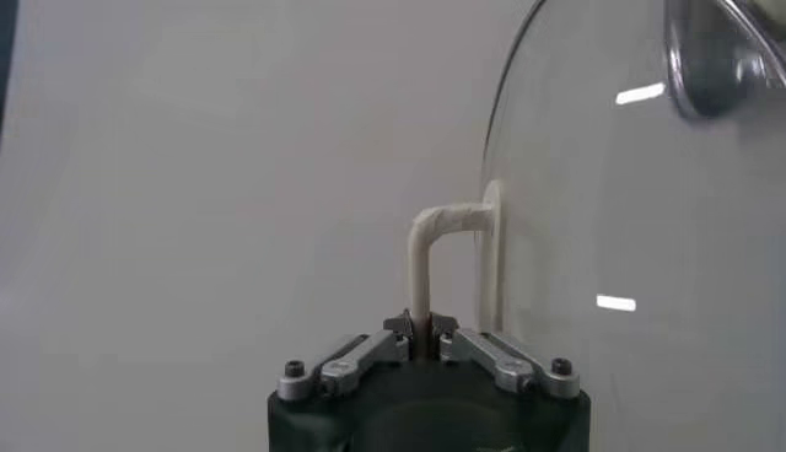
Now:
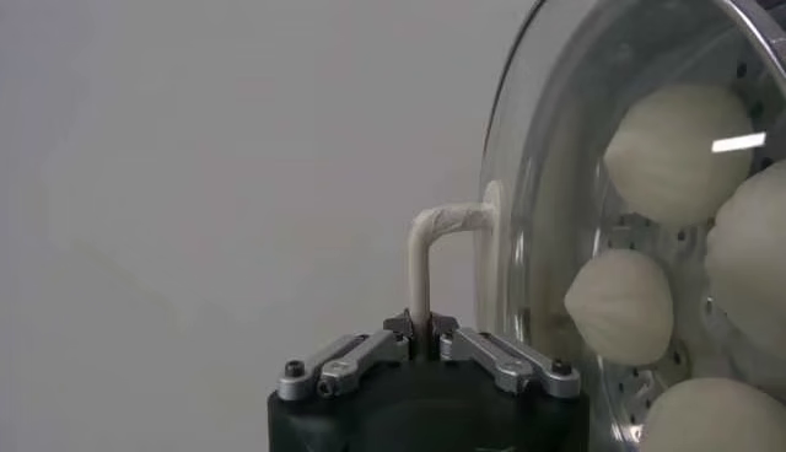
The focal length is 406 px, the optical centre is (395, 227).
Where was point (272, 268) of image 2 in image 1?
[440, 88]
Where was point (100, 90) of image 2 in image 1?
out of view
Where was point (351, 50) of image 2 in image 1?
out of view
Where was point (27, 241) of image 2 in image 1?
[264, 63]
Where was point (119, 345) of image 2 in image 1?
[318, 142]
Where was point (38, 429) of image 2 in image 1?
[260, 198]
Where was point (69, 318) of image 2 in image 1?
[286, 120]
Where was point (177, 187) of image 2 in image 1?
[370, 24]
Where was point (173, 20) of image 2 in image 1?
out of view
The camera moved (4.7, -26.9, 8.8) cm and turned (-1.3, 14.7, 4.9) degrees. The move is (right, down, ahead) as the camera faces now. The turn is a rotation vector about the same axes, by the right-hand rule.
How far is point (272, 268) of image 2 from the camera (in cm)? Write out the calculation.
Match in image 1: (440, 88)
Lens distortion: small
Corrected for the turn = (440, 88) rotated by (1.3, -14.7, -4.9) degrees = (323, 77)
Disparity in y = 77 - 268 = -191 px
Pixels from centre = 77 - 227 = -150 px
Depth = (focal length × move down - pixels from centre × move ahead) / disparity = (406 × (-26.9) - (-150) × 8.8) / (-191) = (-10921.4 - (-1320)) / (-191) = -9601.4 / (-191) = 50.3 cm
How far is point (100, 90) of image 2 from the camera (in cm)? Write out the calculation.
Match in image 1: out of view, so can't triangulate
Estimated depth ≈ 49.2 cm
